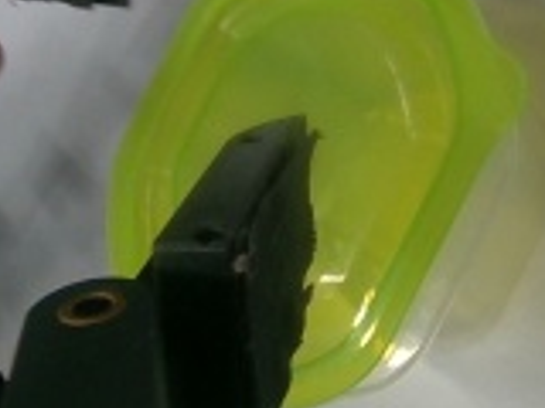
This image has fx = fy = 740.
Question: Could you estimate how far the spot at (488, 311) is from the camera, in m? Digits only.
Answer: 0.177

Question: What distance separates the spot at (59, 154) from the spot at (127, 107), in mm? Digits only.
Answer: 48

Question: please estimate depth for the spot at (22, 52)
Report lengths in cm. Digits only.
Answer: 40.6

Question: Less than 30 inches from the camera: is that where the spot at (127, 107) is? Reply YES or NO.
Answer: YES

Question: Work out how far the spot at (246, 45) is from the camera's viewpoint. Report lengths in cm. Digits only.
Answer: 17.6

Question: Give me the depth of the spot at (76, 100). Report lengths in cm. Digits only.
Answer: 35.3

